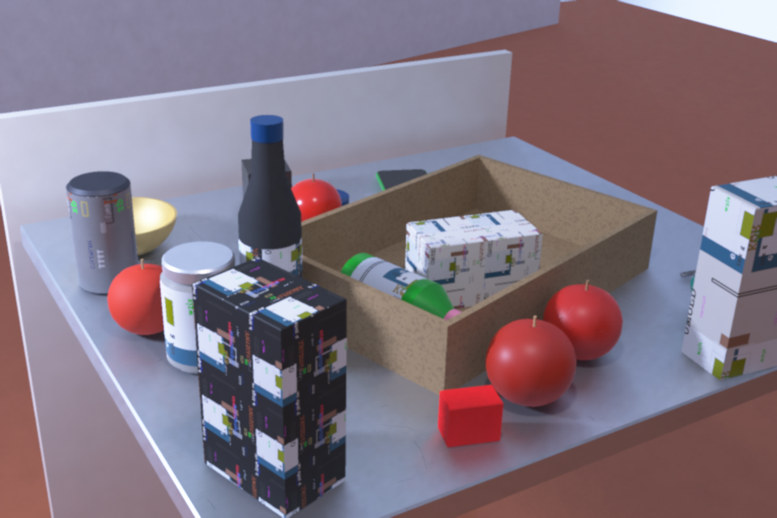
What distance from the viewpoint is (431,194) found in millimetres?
1211

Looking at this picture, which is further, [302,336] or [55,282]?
[55,282]

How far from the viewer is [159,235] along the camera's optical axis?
3.674 ft

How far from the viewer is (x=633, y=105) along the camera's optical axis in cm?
448.4

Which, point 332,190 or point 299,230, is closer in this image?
point 299,230

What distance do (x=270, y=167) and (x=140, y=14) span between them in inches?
131.27

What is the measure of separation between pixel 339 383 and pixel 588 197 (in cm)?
53.9

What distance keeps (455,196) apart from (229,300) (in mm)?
593

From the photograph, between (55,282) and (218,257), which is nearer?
(218,257)

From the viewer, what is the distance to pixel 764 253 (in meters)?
0.882

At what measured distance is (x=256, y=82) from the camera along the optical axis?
4.465 feet

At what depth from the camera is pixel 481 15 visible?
18.035ft

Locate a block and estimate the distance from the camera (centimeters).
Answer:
[469,415], 81.6 centimeters

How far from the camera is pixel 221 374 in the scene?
0.738 m

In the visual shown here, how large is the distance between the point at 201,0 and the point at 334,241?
3.316m

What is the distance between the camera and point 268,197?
89.0cm

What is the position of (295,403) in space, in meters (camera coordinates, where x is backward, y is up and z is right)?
(-0.704, -0.105, -0.067)

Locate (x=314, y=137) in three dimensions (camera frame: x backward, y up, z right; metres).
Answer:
(-1.429, 0.178, -0.109)
